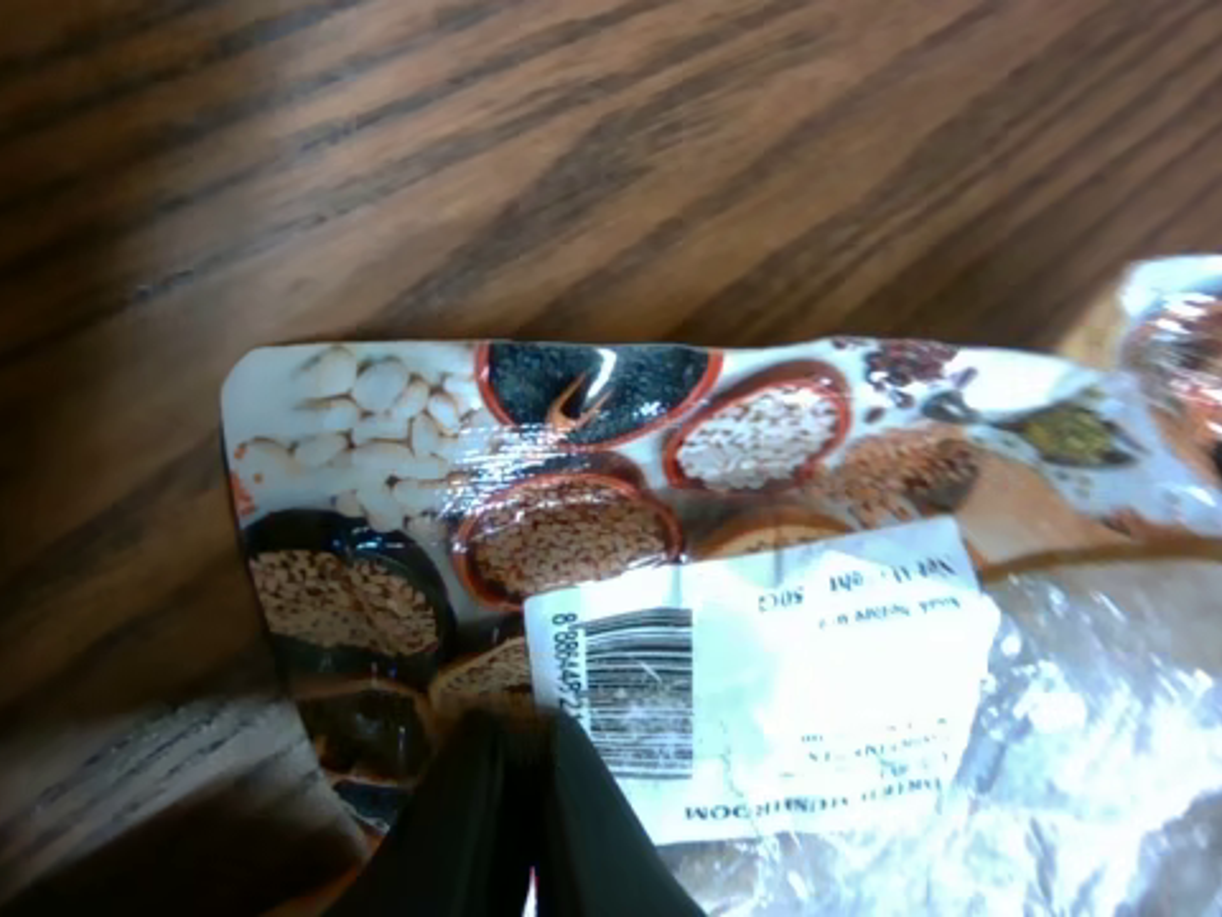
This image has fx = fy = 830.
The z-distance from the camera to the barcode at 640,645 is 8.8 centimeters.
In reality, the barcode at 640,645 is 1.1 centimeters wide.
